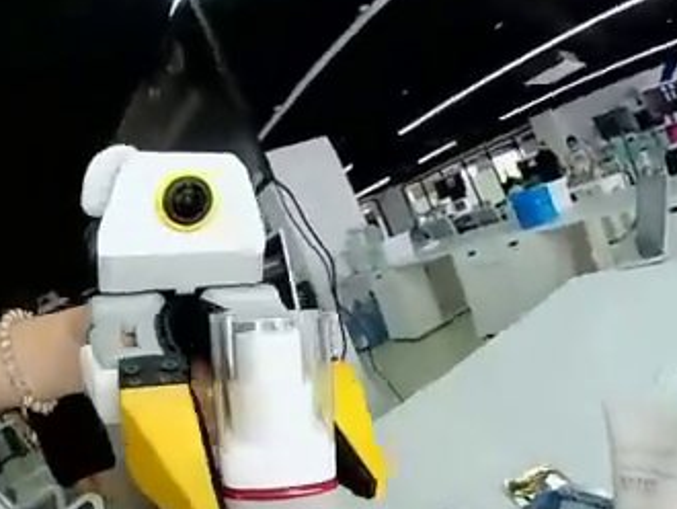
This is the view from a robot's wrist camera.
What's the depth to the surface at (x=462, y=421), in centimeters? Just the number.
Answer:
59.5
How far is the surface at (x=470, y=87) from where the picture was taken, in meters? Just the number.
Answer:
4.928
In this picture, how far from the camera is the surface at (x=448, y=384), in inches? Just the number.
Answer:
30.0
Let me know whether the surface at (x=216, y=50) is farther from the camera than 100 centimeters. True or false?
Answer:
false
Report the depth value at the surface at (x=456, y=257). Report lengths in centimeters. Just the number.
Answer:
322.9
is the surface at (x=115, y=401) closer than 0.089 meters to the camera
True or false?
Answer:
false
